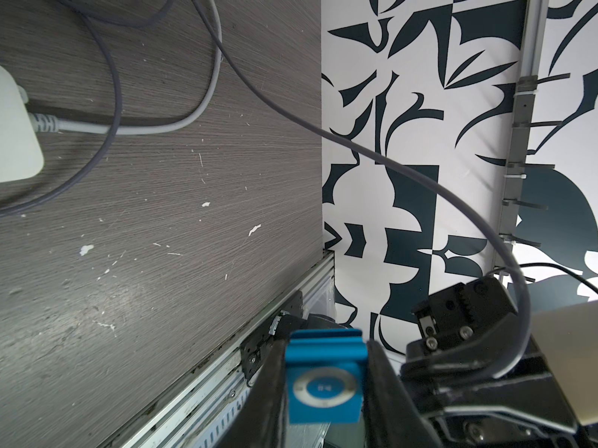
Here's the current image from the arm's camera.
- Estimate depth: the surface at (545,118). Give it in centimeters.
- ~46.9 centimeters
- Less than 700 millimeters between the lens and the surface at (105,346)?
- yes
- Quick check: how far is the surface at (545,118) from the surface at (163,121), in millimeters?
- ~696 millimeters
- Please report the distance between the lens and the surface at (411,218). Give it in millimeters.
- ~654 millimeters
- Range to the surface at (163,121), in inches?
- ~11.9 inches
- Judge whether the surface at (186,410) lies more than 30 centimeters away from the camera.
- yes
